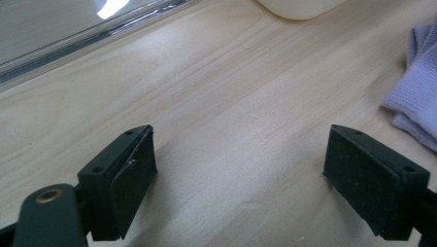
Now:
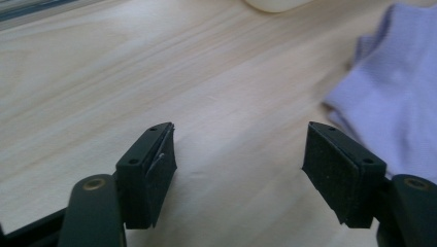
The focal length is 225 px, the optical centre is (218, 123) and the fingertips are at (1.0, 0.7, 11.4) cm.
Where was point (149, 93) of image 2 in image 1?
[186, 117]
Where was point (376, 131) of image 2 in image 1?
out of view
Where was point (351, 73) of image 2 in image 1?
[412, 69]
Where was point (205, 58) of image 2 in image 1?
[240, 74]
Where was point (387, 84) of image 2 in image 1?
out of view
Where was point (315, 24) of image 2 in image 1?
[353, 24]
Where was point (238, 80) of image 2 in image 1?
[279, 94]
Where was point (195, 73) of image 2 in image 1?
[231, 91]
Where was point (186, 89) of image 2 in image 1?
[224, 109]
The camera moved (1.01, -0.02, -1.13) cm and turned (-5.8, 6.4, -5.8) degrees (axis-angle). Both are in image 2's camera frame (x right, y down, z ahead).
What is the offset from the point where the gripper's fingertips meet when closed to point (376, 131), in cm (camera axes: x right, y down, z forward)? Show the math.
Match in image 1: out of view, so can't triangulate
Depth by eye ~ 13.7 cm
Right of the camera = (x - centre x) * depth / focal length = (376 - 218) * 13.7 / 225 = 9.6 cm
Down from the camera = (y - centre y) * depth / focal length = (131 - 123) * 13.7 / 225 = 0.5 cm
From the fingertips = (right, down, depth) - fingertips = (9.6, 0.5, 13.7) - (1.0, 0.7, 11.4) = (8.6, -0.2, 2.3) cm
Between the fingers? no
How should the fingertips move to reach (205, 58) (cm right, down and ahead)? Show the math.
Match in image 1: (240, 74)
Lens distortion: small
With the camera's turn undone = (240, 74) rotated by (5.8, -6.4, 5.8) degrees = (221, 51)
Parallax in x = 221 - 205 = 16 px
Pixels from centre = 221 - 218 = 3 px
Depth = (focal length * move right - pixels from centre * move ahead) / parallax = (225 * 1.01 - 3 * (-1.13)) / 16 = (227.25 - (-3.39)) / 16 = 230.64 / 16 = 14.4 cm
Right of the camera = (x - centre x) * depth / focal length = (205 - 218) * 14.4 / 225 = -0.8 cm
Down from the camera = (y - centre y) * depth / focal length = (58 - 123) * 14.4 / 225 = -4.2 cm
From the fingertips = (right, down, depth) - fingertips = (-0.8, -4.2, 14.4) - (1.0, 0.7, 11.4) = (-1.8, -4.9, 3.0) cm
Between the fingers? no
